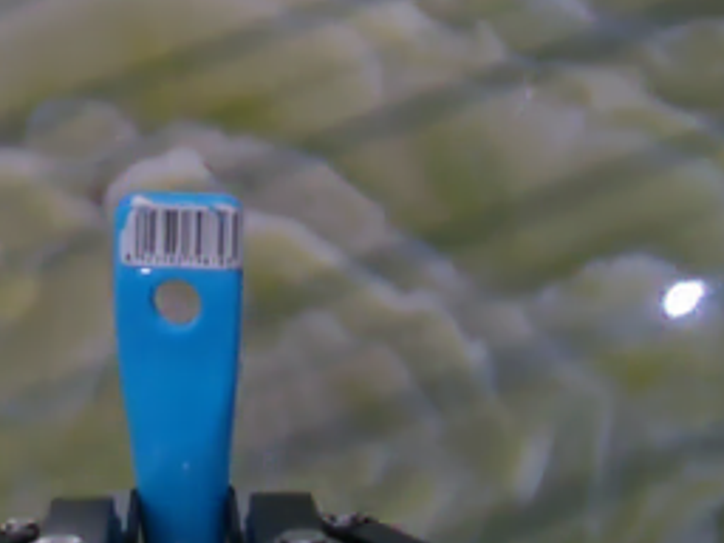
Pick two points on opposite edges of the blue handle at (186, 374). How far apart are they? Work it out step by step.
Real size ≈ 1.4 cm
Opposite edges: (123, 374), (236, 374)
Size in pixels = 236 - 123 = 113 px
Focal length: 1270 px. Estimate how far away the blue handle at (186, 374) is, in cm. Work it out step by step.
Depth = focal length × real size / size in pixels = 1270 × 1.4 / 113 = 15.7 cm
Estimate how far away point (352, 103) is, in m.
0.382
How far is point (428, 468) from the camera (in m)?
0.358
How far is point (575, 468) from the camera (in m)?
0.358
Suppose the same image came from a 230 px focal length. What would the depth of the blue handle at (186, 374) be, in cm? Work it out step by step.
Depth = focal length × real size / size in pixels = 230 × 1.4 / 113 = 2.8 cm
